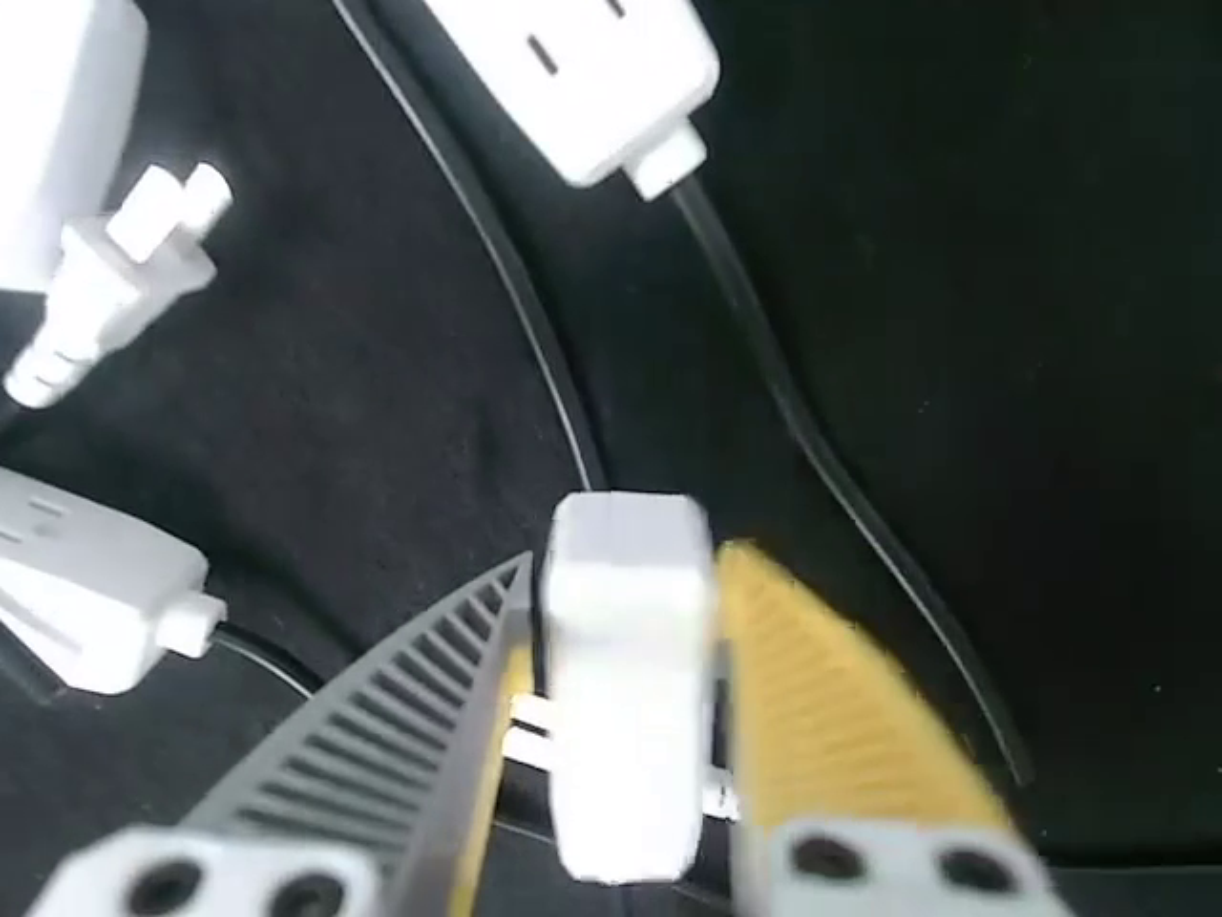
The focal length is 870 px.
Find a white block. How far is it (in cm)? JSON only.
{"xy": [621, 736], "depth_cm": 12.2}
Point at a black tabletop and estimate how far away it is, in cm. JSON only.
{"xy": [993, 287], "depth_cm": 14.8}
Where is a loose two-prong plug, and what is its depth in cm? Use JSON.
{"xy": [119, 264], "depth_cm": 13.5}
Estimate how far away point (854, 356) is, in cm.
15.2
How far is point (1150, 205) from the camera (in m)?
0.14
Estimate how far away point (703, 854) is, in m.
0.18
